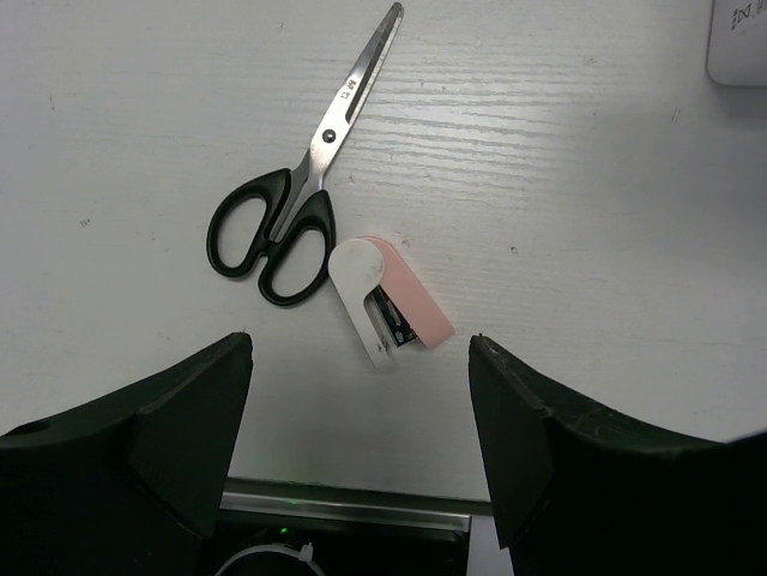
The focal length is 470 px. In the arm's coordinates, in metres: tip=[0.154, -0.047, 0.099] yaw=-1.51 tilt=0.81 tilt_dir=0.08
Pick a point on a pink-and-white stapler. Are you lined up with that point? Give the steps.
Pink-and-white stapler: at (386, 303)
Going straight down, the gripper lands at: (368, 318)
Offset right in the image ≈ 0.008 m
Offset up in the image ≈ 0.007 m
Image right, in the arm's axes = (cos(yaw), sin(yaw)) = (cos(-1.51), sin(-1.51)) = (0.061, -0.998)
Image up, in the arm's axes = (-sin(yaw), cos(yaw)) = (0.998, 0.061)
Move = offset right × image right + offset up × image up = 0.008 × (0.061, -0.998) + 0.007 × (0.998, 0.061) = (0.007, -0.008) m
New position = tip + move = (0.154, -0.047) + (0.007, -0.008) = (0.161, -0.055) m
Length of the move = √(0.007² + (-0.008)²) = 0.011 m
Lined up (within 0.02 m)? 0.011 < 0.02, so yes
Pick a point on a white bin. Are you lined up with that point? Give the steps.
White bin: at (737, 42)
Going straight down, the gripper lands at: (368, 318)
Offset right in the image ≈ 0.159 m
Offset up in the image ≈ 0.120 m
Image right, in the arm's axes = (cos(yaw), sin(yaw)) = (cos(-1.51), sin(-1.51)) = (0.061, -0.998)
Image up, in the arm's axes = (-sin(yaw), cos(yaw)) = (0.998, 0.061)
Move = offset right × image right + offset up × image up = 0.159 × (0.061, -0.998) + 0.120 × (0.998, 0.061) = (0.129, -0.151) m
New position = tip + move = (0.154, -0.047) + (0.129, -0.151) = (0.283, -0.198) m
Length of the move = √(0.129² + (-0.151)²) = 0.199 m
Lined up (within 0.02 m)? 0.199 ≥ 0.02, so no
